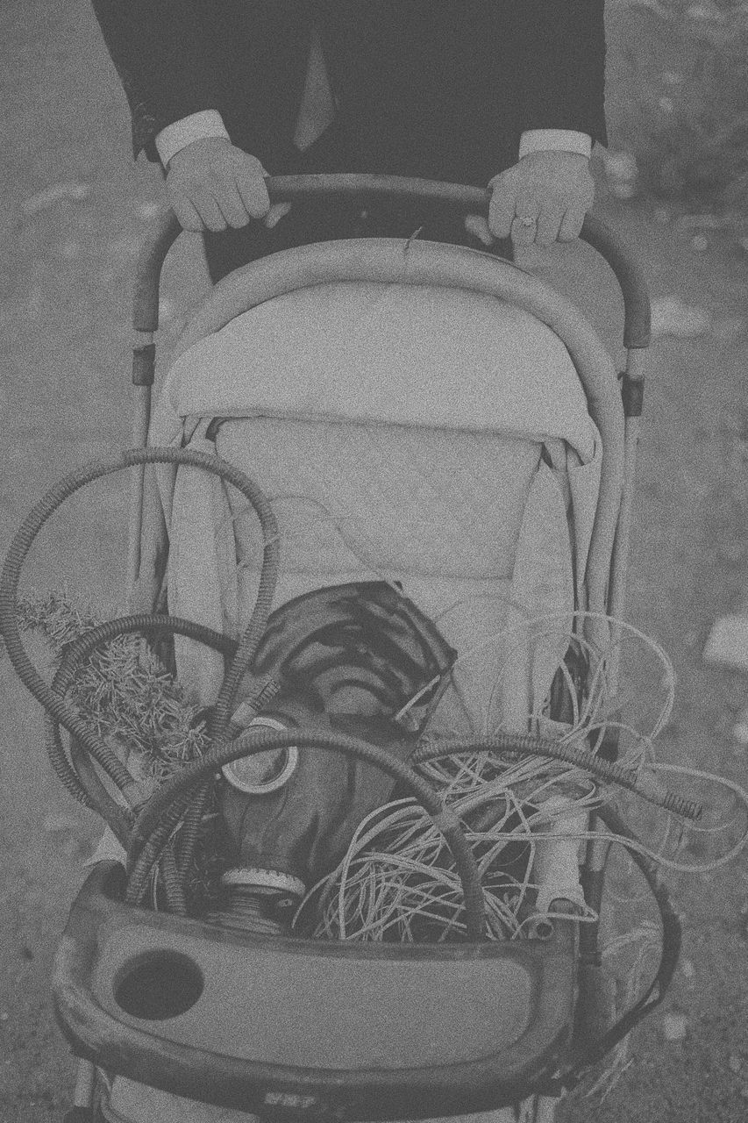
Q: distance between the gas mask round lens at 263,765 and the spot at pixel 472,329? 1.4 feet
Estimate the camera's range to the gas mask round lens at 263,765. 4.4 feet
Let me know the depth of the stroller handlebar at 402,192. 4.5 feet
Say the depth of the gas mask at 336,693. 4.6 feet
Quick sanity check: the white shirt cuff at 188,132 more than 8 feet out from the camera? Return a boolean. false
